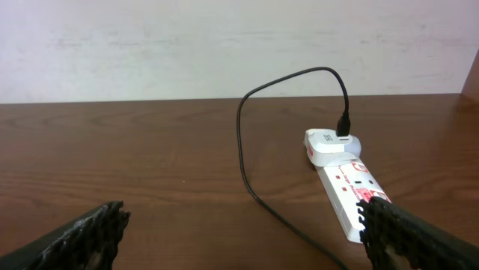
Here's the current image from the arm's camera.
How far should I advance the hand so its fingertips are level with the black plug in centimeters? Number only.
24.1
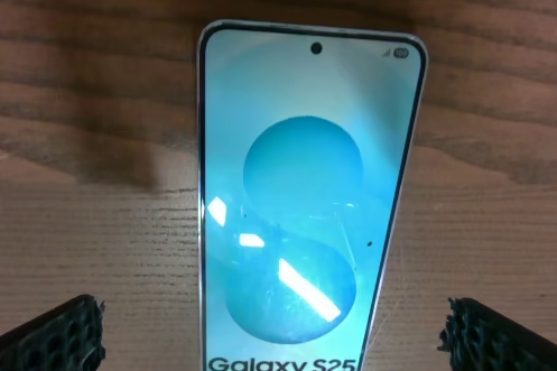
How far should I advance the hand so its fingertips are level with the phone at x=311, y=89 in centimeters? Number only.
4.3
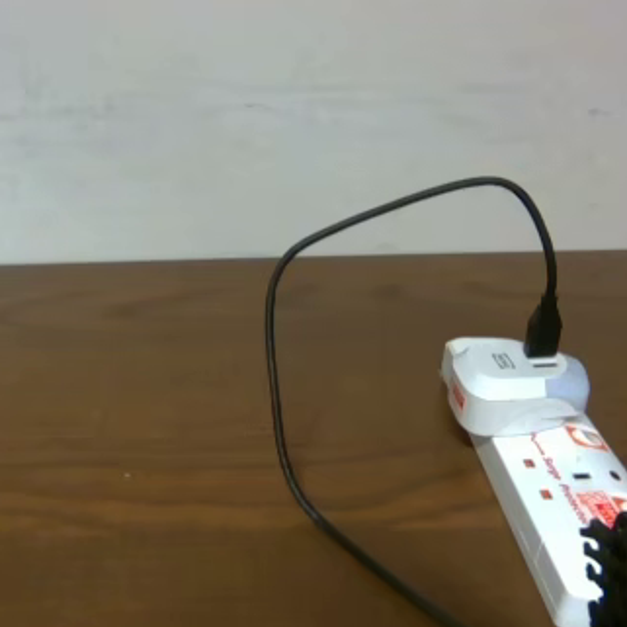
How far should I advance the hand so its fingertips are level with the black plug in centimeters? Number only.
24.7
